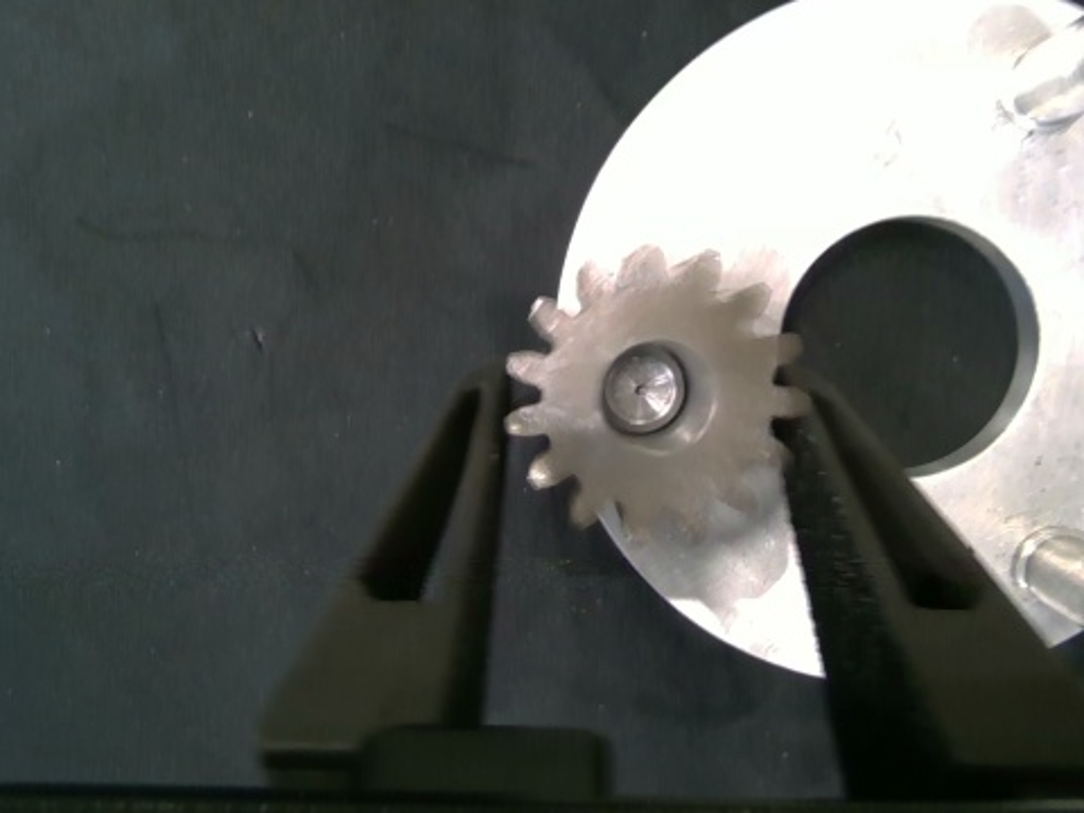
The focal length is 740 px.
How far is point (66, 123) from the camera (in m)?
0.14
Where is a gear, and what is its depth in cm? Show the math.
Location: (653, 407)
Opposite edges: (651, 528), (662, 257)
Apparent span = sqrt((662 - 651)^2 + (528 - 257)^2) = 271 px
Physical span ≈ 4.1 cm
Distance from the camera = focal length * physical span / apparent span = 740 * 4.1 / 271 = 11.2 cm
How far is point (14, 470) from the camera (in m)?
0.15
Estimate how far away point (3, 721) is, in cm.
16.1
